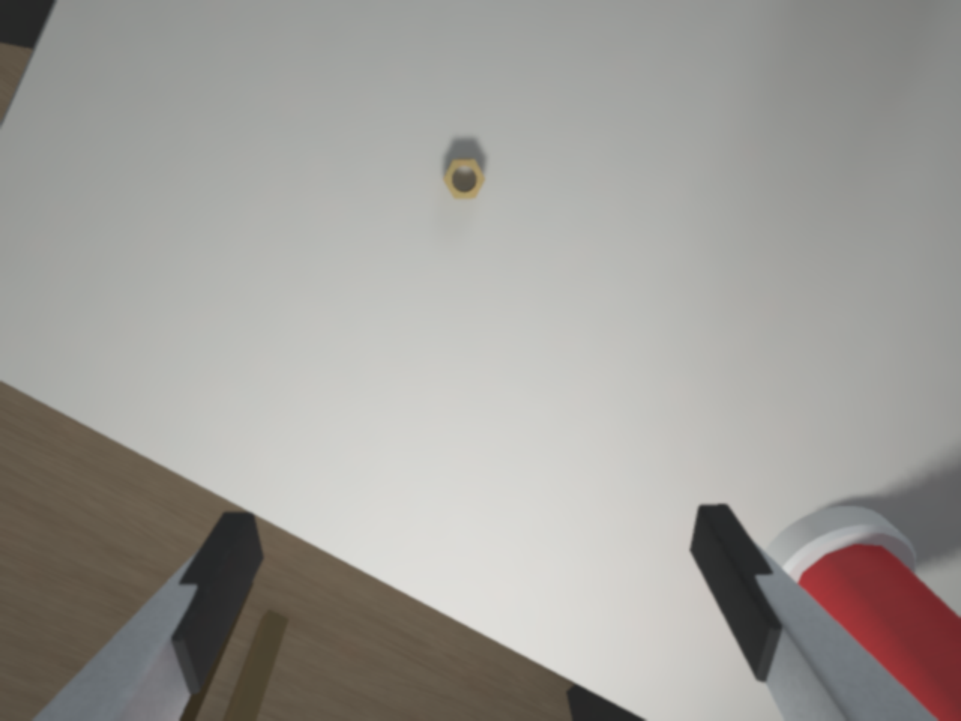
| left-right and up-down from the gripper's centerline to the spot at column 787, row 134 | 141 mm right, 78 mm up. |
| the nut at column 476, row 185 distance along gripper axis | 150 mm. |
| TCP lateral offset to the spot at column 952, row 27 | 203 mm right. |
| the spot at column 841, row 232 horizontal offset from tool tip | 178 mm right. |
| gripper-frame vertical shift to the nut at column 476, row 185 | 58 mm up. |
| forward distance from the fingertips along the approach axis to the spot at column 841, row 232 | 167 mm. |
